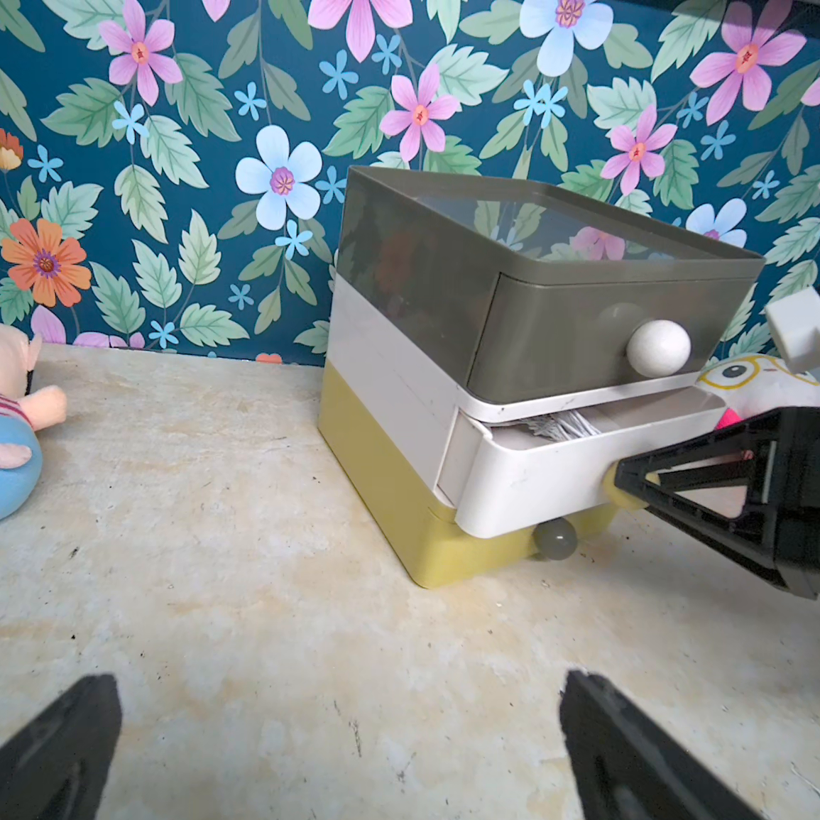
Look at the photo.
Prompt: Tell me the distance from the camera to the drawer chest near x=428, y=384. (Unit: cm) Return JSON.
Response: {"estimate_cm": 28.9}

Prompt: which way to nudge the arm for the drawer chest near x=428, y=384, left or right
Return JSON.
Response: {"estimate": "right"}

